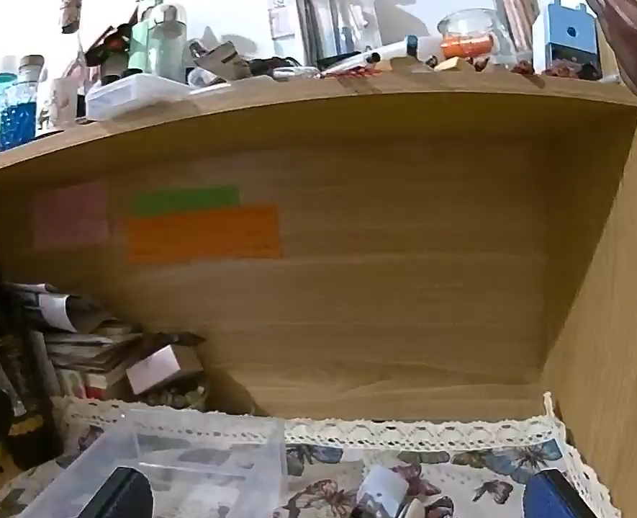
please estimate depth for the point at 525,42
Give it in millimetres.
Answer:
It's 377 millimetres away.
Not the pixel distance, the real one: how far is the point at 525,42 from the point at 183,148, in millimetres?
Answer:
Estimated: 365 millimetres.
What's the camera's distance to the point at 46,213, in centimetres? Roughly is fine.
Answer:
It's roughly 57 centimetres from the lens.
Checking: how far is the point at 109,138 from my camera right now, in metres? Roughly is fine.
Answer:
About 0.33 metres.
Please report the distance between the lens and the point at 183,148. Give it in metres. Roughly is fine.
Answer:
The camera is 0.45 metres from the point at 183,148.
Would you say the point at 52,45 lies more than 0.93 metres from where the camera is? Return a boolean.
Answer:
false
